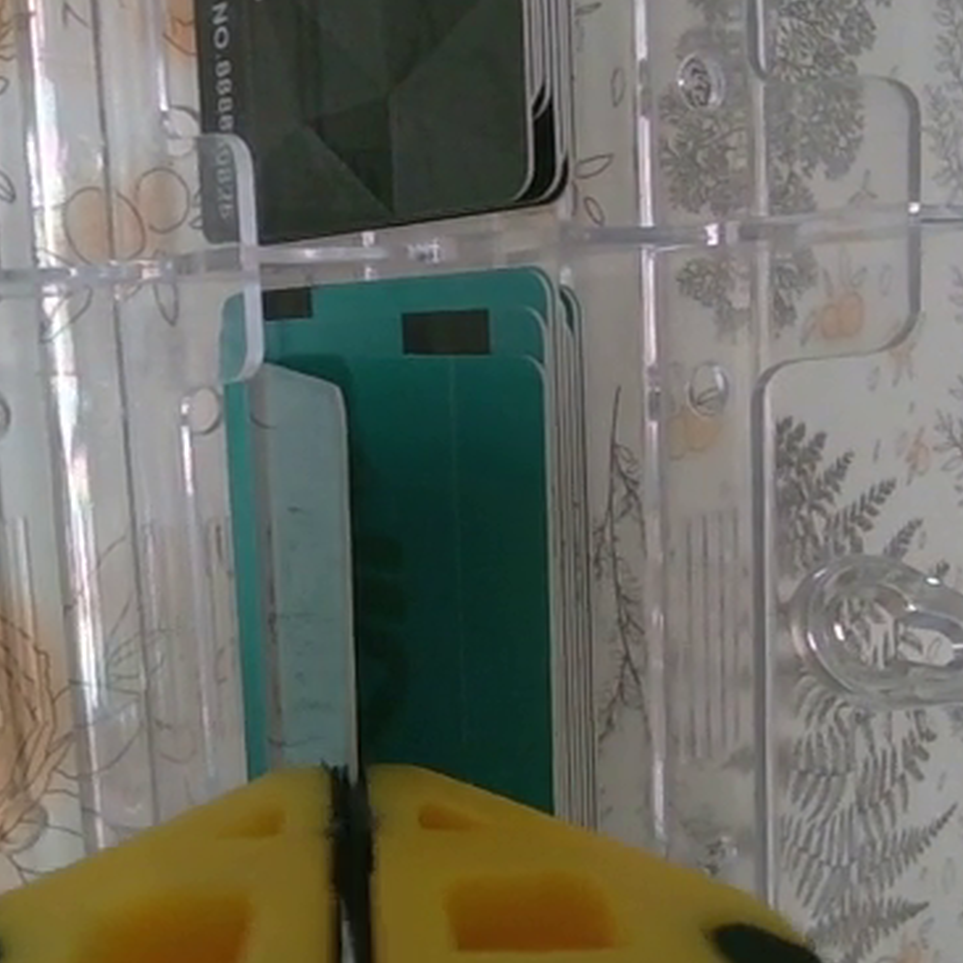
What distance along the pointing axis separates the jaws from the tilted teal card at (x=309, y=588) (cm)?
2.0 centimetres.

How far should you strafe to line up with the tilted teal card at (x=309, y=588) (cm)?
0.4 centimetres to the left.

In the camera on the hand, the tilted teal card at (x=309, y=588) is how much up or down from the gripper center line (cm)?
1.2 centimetres up.

